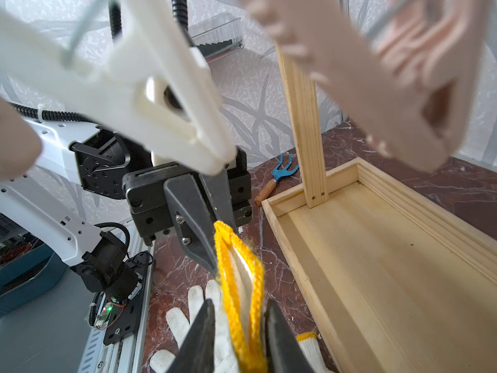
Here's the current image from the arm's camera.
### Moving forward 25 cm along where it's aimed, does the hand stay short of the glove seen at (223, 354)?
No.

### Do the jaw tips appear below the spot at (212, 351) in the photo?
No.

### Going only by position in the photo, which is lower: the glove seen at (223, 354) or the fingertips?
The glove seen at (223, 354) is lower in the photo.

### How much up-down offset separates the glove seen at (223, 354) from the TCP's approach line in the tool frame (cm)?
Roughly 25.0 cm down.

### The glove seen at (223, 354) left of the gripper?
Yes.

